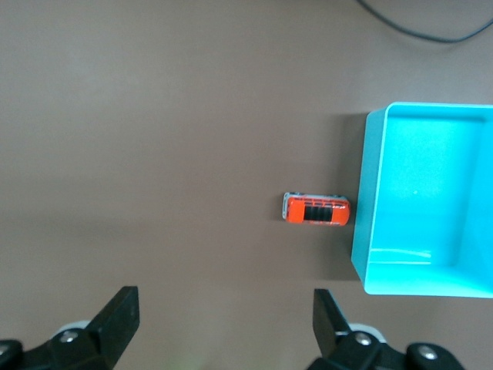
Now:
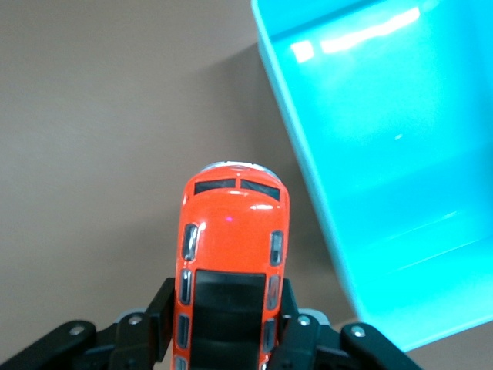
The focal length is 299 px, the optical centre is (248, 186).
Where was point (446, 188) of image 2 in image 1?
[427, 229]
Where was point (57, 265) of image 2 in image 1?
[204, 181]
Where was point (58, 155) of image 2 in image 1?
[237, 123]
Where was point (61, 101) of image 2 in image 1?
[254, 96]
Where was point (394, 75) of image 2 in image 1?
[428, 159]
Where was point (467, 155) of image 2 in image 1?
[445, 216]
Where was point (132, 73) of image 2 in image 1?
[298, 99]
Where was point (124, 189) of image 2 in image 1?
[262, 156]
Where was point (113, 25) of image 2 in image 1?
[301, 71]
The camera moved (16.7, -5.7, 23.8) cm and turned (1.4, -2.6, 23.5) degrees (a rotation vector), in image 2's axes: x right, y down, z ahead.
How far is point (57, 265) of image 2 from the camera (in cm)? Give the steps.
Match in image 1: (204, 181)
Lens distortion: small
Without the rotation = (204, 181) rotated by (-1.4, 2.6, -23.5) degrees = (221, 203)
Shift in x = 221 − 57 = 164 px
Pixels from centre = 221 − 248 = -27 px
Depth = (focal length × move right − pixels from centre × move ahead) / shift = (299 × 16.7 − (-27) × 23.8) / 164 = (4993.3 − (-642.6)) / 164 = 5635.9 / 164 = 34.4 cm
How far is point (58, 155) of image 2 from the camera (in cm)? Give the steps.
Match in image 1: (237, 123)
Lens distortion: small
Without the rotation = (237, 123) rotated by (-1.4, 2.6, -23.5) degrees = (228, 137)
Shift in x = 228 − 58 = 170 px
Pixels from centre = 228 − 248 = -20 px
Depth = (focal length × move right − pixels from centre × move ahead) / shift = (299 × 16.7 − (-20) × 23.8) / 170 = (4993.3 − (-476)) / 170 = 5469.3 / 170 = 32.2 cm
